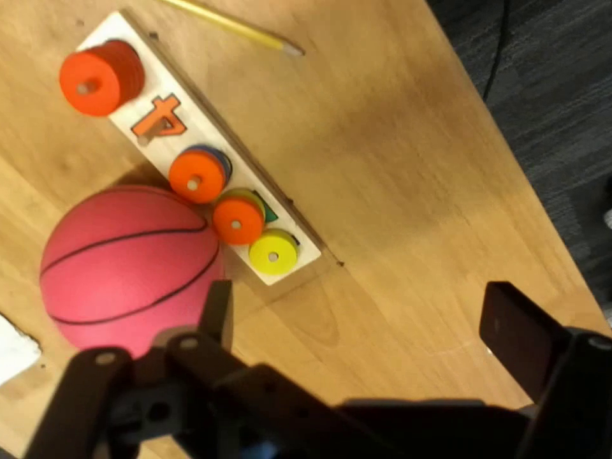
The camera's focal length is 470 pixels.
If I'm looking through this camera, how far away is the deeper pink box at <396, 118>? No deeper pink box in this image.
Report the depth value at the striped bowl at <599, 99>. Not found.
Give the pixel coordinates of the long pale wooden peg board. <200, 133>
